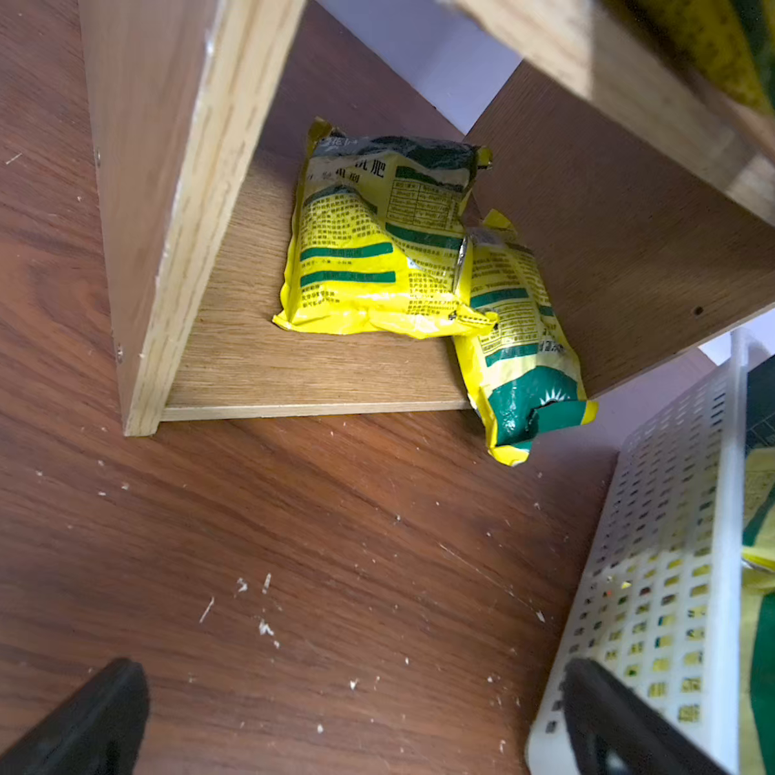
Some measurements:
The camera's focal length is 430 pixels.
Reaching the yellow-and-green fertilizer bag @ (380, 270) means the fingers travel 1.6 cm to the right, 4.8 cm up and 15.7 cm forward.
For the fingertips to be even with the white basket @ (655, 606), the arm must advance 7.1 cm.
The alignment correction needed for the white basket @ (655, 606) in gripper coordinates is 13.6 cm to the right and 7.2 cm down.
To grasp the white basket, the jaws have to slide right.
